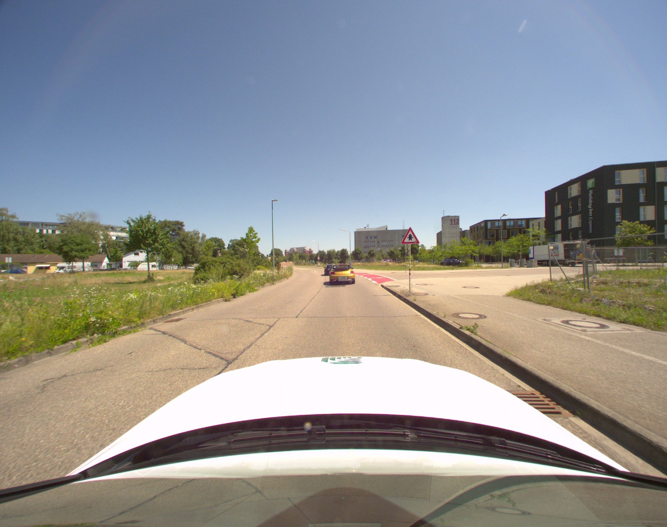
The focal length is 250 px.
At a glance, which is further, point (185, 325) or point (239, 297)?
point (239, 297)

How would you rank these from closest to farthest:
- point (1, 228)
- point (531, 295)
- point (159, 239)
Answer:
point (531, 295)
point (159, 239)
point (1, 228)

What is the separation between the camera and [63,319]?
5.13 meters

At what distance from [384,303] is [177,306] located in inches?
277

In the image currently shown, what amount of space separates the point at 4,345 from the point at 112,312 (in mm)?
1784

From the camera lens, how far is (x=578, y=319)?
17.8 ft

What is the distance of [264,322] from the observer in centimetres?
639

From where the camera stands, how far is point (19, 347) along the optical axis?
13.7 ft

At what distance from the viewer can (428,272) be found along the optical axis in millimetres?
28747

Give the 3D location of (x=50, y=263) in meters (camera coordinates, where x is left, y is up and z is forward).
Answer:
(71.13, -0.34, 61.66)

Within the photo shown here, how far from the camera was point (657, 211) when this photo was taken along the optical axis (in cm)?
3978

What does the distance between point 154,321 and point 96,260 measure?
92.1m

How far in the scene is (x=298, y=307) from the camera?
833cm

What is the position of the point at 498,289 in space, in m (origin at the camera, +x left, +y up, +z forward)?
(-6.96, -1.17, 10.85)

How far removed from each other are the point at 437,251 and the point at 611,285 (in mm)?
64982

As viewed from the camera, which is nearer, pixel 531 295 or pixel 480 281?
pixel 531 295

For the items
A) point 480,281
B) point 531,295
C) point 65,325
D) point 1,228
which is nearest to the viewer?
point 65,325

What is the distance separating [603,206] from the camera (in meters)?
41.8

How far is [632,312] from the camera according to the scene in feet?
17.4

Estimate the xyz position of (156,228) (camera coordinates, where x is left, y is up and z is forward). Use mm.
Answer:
(13834, 2512, 18960)

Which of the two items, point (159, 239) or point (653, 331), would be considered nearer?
point (653, 331)

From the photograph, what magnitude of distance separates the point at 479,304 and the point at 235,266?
1851 cm

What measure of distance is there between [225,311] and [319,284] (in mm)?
9931
